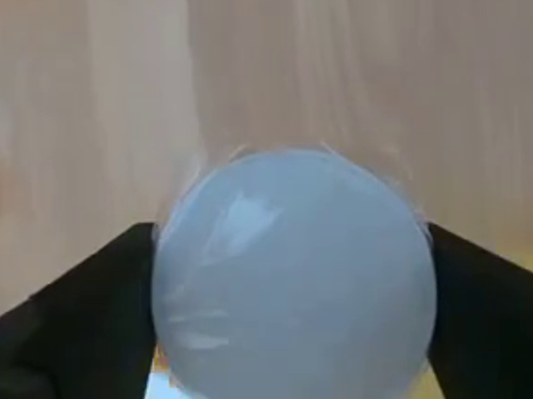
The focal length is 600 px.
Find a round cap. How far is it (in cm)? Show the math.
Location: (292, 260)
Endpoints: (153, 297), (435, 297)
Apparent span = 435 - 153 = 282 px
True span ≈ 4.4 cm
Depth = focal length × true span / apparent span = 600 × 4.4 / 282 = 9.4 cm
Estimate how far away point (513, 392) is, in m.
0.074
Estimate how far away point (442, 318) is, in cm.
9.1
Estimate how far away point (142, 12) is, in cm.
27.3
